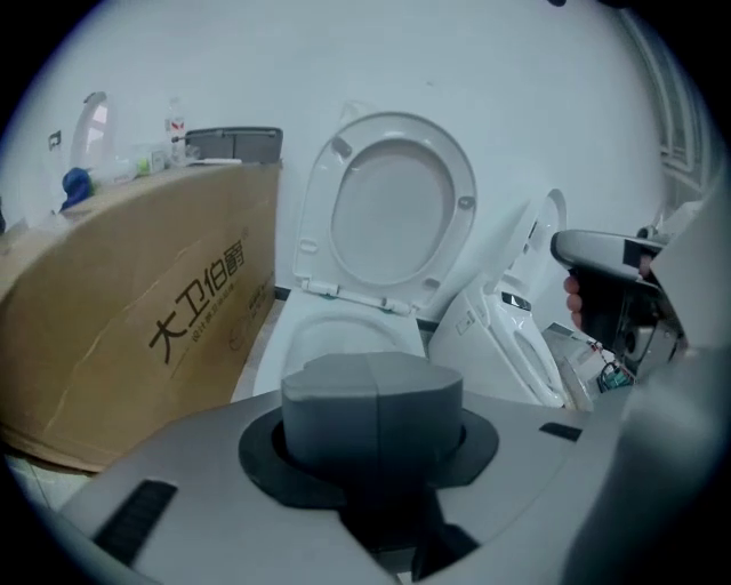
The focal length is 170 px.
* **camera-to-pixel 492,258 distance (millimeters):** 734
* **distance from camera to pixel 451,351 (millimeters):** 750
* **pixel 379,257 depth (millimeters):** 382
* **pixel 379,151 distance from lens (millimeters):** 263
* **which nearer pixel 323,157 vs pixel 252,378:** pixel 323,157
